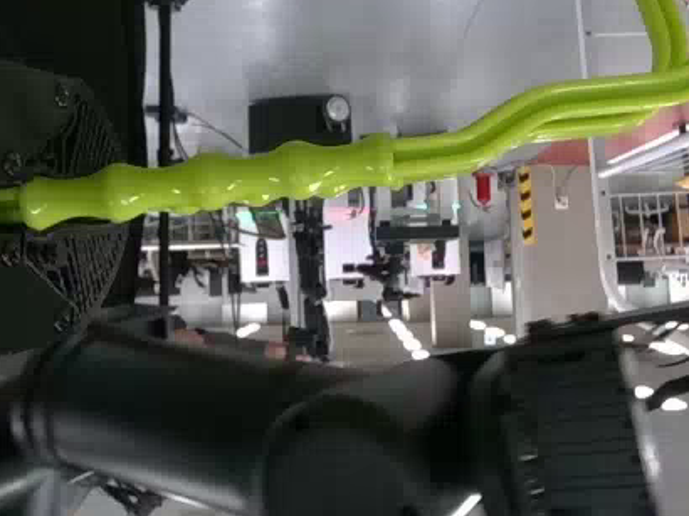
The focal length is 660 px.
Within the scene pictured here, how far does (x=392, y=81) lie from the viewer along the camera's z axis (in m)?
3.231

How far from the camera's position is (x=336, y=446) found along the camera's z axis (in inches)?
9.66

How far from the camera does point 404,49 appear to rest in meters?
2.792

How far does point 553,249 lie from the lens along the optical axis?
5.327m

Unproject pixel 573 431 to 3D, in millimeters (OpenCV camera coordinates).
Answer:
(83, 62, 243)

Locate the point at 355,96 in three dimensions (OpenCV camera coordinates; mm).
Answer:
(58, -855, 3438)

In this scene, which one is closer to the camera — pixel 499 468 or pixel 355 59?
pixel 499 468

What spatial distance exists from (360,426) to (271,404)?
0.180 feet

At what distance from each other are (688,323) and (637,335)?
2.0cm

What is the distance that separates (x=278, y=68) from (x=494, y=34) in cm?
95.7

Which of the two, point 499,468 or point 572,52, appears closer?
point 499,468

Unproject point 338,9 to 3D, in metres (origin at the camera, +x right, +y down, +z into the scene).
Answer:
(-0.022, -0.916, 2.365)

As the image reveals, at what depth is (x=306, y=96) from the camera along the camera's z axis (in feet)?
10.893

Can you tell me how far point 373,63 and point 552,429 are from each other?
285.3 centimetres

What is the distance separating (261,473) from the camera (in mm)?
259

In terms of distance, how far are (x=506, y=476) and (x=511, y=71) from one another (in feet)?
10.519

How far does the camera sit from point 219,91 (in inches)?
124.86

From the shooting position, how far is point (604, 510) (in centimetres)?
23.9

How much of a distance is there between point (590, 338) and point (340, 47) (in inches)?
104.88

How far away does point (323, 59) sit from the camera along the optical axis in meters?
2.864
